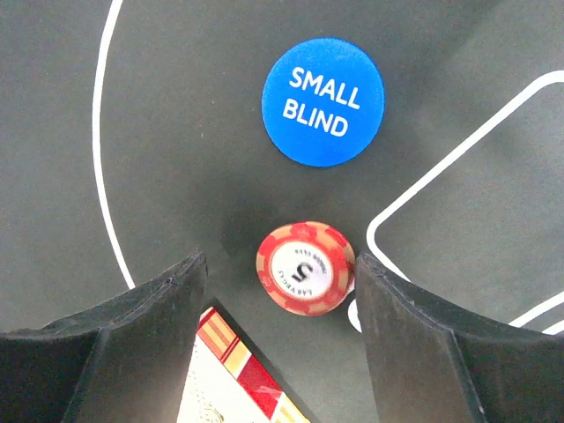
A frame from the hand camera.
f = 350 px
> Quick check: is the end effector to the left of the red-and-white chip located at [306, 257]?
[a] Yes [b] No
[a] Yes
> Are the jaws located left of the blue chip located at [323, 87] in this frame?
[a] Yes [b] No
[a] Yes
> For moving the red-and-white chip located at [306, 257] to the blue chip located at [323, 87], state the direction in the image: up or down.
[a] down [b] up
[b] up
